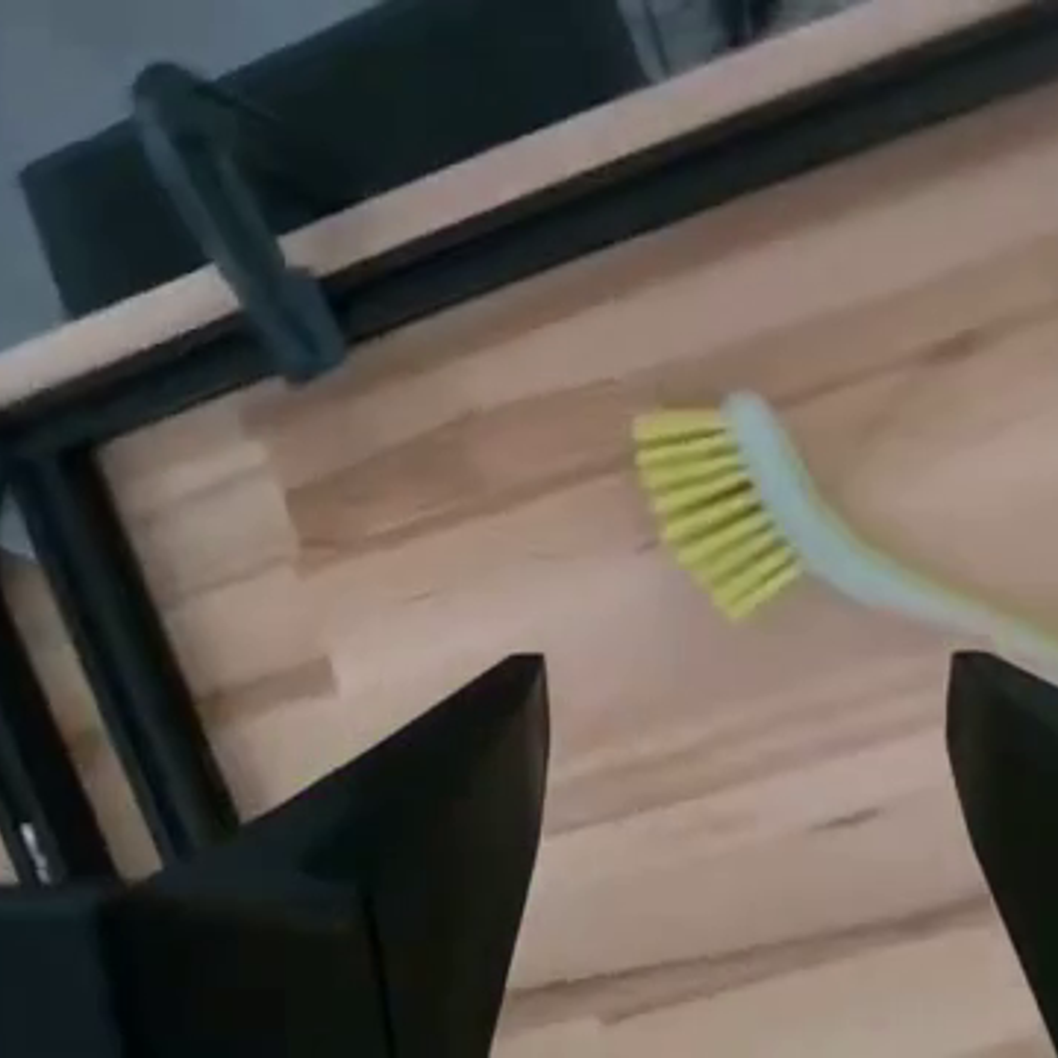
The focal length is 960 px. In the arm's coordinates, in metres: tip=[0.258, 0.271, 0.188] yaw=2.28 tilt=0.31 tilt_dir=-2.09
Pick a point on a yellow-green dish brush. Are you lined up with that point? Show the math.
Yellow-green dish brush: at (756, 533)
Where the gripper would land: (768, 572)
Gap right in the image ≈ -0.003 m
Gap up in the image ≈ 0.012 m
Image right, in the arm's axes = (cos(yaw), sin(yaw)) = (cos(2.28), sin(2.28)) = (-0.651, 0.759)
Image up, in the arm's axes = (-sin(yaw), cos(yaw)) = (-0.759, -0.651)
Move = gap right × image right + gap up × image up = -0.003 × (-0.651, 0.759) + 0.012 × (-0.759, -0.651) = (-0.007, -0.010) m
New position = tip + move = (0.258, 0.271) + (-0.007, -0.010) = (0.251, 0.261) m
Distance to move = √((-0.007)² + (-0.010)²) = 0.012 m
Lined up (within 0.02 m)? 0.012 < 0.02, so yes
